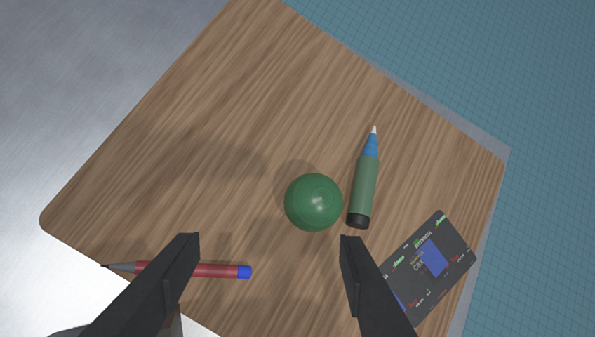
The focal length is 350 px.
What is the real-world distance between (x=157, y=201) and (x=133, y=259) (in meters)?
0.041

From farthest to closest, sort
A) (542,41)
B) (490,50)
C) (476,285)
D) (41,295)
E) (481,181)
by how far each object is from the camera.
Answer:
1. (542,41)
2. (490,50)
3. (476,285)
4. (481,181)
5. (41,295)

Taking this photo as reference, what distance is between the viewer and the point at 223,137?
267 mm

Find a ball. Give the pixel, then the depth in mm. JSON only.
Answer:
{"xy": [313, 202], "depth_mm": 230}

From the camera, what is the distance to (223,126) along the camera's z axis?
269 millimetres

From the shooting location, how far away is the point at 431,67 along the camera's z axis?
1.209 meters

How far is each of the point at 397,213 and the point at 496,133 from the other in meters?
1.121

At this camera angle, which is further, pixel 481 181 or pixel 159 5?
pixel 481 181

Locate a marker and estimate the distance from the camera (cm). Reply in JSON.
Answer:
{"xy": [364, 185], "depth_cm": 27.0}

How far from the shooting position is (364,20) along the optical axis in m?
1.180

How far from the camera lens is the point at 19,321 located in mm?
208

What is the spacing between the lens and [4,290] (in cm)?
20.9

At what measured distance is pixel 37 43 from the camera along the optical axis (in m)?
0.248

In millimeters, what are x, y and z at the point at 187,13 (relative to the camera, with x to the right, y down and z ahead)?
(-90, -127, 285)

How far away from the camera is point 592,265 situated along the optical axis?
3.913ft

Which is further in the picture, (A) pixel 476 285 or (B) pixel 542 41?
(B) pixel 542 41

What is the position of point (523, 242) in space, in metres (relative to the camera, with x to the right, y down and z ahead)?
(0.738, 0.241, 1.137)

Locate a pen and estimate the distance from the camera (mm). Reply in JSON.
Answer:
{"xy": [198, 272], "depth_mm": 231}

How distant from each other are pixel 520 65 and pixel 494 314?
3.006 feet

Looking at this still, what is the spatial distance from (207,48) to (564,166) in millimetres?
1439

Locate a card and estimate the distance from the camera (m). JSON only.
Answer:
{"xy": [427, 267], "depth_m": 0.286}
